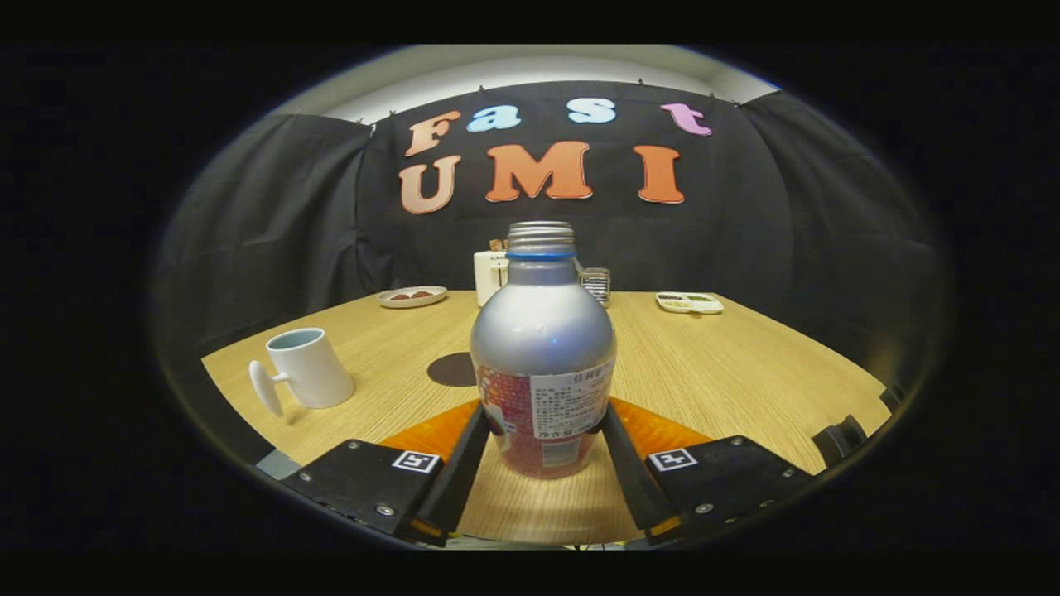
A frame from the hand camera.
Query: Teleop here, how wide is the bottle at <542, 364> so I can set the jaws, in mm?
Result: 62
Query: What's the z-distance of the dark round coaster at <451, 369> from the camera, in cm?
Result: 33.8
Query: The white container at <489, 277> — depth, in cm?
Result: 66.7
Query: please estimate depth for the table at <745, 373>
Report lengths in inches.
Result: 10.3
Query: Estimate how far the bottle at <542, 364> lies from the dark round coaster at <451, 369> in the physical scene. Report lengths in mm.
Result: 279
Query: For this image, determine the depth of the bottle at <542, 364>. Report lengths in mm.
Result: 97
